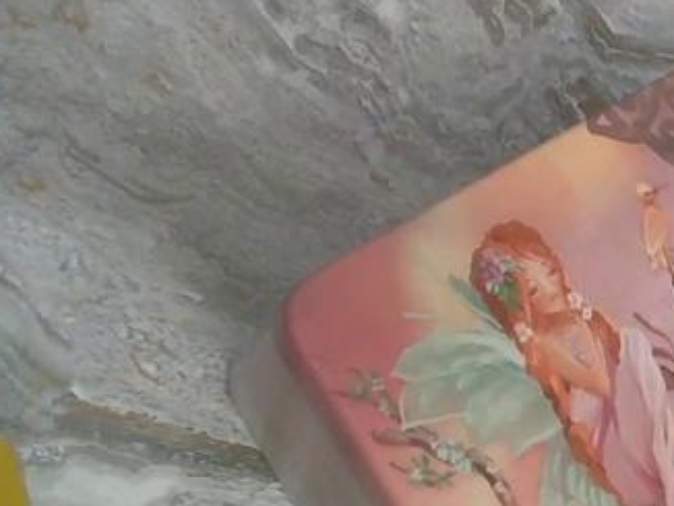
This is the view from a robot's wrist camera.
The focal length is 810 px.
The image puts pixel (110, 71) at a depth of 322 millimeters.
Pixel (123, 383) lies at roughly 286 millimeters from the camera.
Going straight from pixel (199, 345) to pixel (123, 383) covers 29 millimeters.
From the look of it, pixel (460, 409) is 230 millimeters from the camera.
